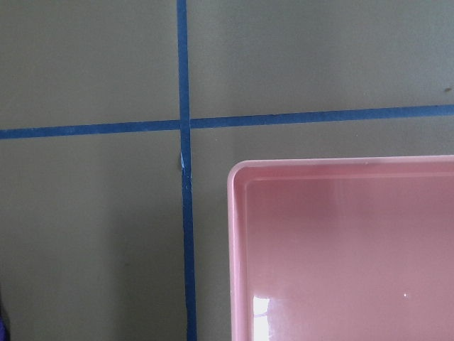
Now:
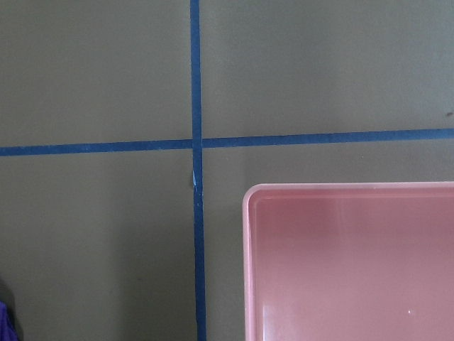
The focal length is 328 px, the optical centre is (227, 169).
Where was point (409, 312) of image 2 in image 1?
[405, 295]
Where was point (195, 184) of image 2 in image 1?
[183, 166]
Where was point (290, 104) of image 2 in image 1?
[281, 81]
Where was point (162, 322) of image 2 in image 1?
[151, 308]
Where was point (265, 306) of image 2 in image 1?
[256, 290]
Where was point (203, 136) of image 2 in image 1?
[191, 116]
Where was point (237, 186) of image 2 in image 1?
[226, 168]
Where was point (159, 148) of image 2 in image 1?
[146, 130]
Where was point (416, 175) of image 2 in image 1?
[412, 154]
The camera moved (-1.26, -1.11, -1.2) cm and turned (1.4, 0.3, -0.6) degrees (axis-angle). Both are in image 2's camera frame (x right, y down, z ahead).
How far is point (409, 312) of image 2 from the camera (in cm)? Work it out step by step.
In image 1: (405, 295)
Lens distortion: small
With the camera's turn undone = (405, 295) rotated by (-1.4, -0.3, 0.6) degrees = (403, 306)
Disparity in x = 403 - 409 = -6 px, too small to triangulate
Depth ~ 32.3 cm
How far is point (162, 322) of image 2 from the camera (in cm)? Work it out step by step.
In image 1: (151, 308)
Lens distortion: small
With the camera's turn undone = (151, 308) rotated by (-1.4, -0.3, 0.6) degrees = (147, 317)
Disparity in x = 147 - 162 = -15 px
Pixels from centre = 147 - 227 = -80 px
Depth = (focal length * move right - pixels from centre * move ahead) / disparity = (328 * (-1.26) - (-80) * (-1.2)) / (-15) = (-413.28 - 96) / (-15) = -509.28 / (-15) = 34.0 cm
